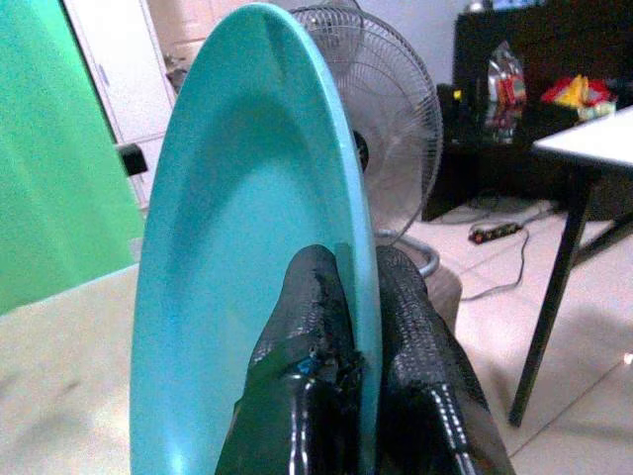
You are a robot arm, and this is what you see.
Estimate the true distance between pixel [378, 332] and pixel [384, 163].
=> I'd say 638 mm.
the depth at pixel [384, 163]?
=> Estimated at 679 mm.
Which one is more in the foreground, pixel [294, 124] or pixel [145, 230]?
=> Pixel [294, 124] is nearer the lens.
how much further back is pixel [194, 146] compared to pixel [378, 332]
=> Depth difference is 115 mm.
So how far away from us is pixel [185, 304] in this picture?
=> 207 mm or so.
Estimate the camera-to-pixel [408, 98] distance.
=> About 668 mm from the camera.
